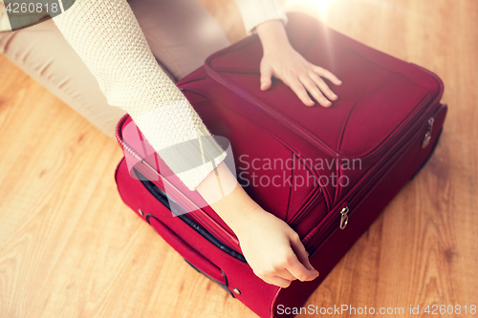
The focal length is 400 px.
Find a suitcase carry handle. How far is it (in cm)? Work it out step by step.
Location: (187, 251)
Opposite edges: (146, 216), (227, 285)
Span in pixels = √((227 - 146)² + (285 - 216)²) = 106 px
Physical span ≈ 16.0 cm
Distance = focal length · physical span / span in pixels = 400 · 16.0 / 106 = 60.4 cm
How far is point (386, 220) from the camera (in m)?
0.73
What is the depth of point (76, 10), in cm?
47.6
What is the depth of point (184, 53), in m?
0.78
